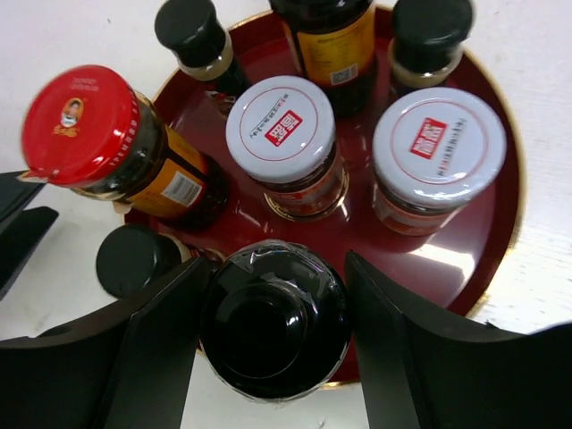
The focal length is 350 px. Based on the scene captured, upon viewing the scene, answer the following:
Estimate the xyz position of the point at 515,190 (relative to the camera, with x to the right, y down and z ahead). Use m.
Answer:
(0.151, -0.018, 0.231)

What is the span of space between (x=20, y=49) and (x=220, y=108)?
0.968ft

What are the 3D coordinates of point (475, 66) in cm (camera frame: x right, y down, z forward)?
(13.6, -11.0, 25.3)

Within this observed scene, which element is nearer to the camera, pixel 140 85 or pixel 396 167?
pixel 396 167

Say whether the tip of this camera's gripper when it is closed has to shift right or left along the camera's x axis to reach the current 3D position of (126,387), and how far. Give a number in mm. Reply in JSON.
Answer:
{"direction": "left", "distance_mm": 30}

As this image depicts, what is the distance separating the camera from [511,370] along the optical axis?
1.74 inches

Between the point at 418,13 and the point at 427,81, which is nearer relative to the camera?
the point at 418,13

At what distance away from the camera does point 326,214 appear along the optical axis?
0.273 meters

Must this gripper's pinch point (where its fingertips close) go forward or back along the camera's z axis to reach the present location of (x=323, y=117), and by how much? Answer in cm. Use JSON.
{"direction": "forward", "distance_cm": 4.0}

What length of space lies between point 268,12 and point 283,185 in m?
0.186

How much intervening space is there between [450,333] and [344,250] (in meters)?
0.200

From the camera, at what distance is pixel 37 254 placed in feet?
1.079

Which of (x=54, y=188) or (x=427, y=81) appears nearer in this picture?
(x=427, y=81)

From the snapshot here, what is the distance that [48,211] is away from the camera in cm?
28.6

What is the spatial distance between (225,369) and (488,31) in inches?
12.67

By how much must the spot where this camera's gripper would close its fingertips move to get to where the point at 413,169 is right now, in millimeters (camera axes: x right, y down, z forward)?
(67, -43, 23)

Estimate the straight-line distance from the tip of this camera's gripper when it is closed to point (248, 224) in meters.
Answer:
0.141

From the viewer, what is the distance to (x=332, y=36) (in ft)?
0.665

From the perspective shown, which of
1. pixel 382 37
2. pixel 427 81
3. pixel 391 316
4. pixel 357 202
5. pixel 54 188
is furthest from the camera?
pixel 54 188

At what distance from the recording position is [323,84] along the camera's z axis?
25.0cm

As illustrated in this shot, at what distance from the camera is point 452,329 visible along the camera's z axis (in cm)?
7.0

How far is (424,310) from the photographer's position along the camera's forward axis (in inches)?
3.35

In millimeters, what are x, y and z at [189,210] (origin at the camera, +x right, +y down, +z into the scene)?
(-72, -5, 255)

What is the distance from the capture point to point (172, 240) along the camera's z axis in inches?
8.11

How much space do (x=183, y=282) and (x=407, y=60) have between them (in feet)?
0.556

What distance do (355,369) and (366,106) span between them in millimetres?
200

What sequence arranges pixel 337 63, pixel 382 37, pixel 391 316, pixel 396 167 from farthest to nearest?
pixel 382 37
pixel 337 63
pixel 396 167
pixel 391 316
